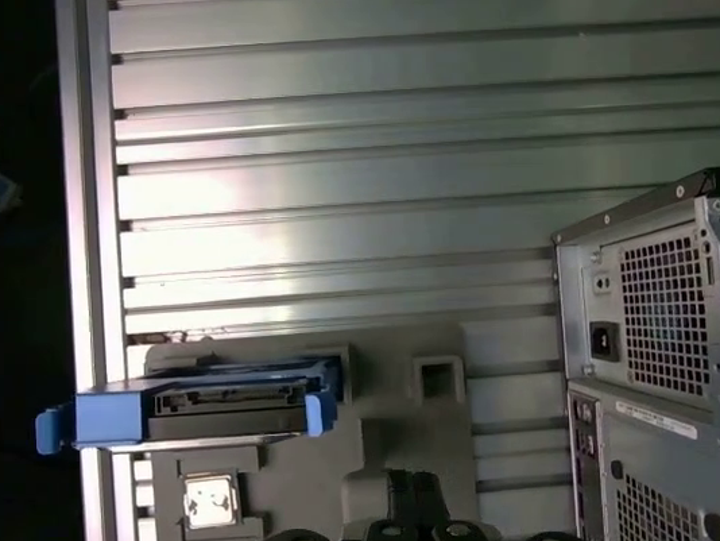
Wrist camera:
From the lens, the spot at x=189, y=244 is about 0.376m away.
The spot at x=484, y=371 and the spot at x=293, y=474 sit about 0.148m from each other.
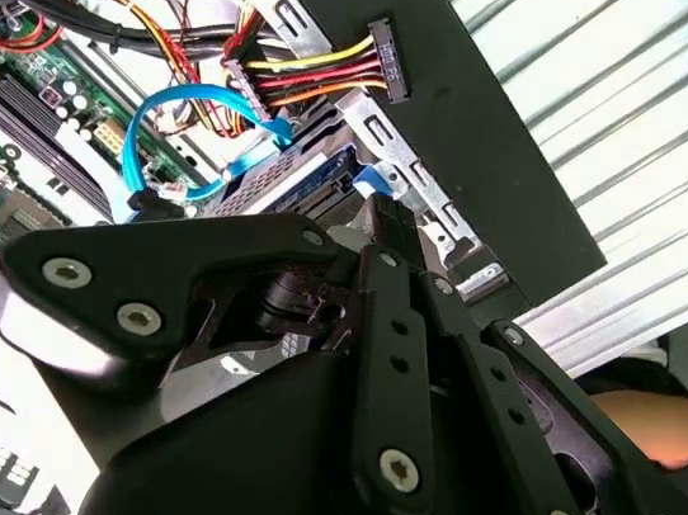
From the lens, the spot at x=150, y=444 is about 0.061m away.
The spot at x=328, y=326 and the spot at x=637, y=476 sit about 0.068m from each other.
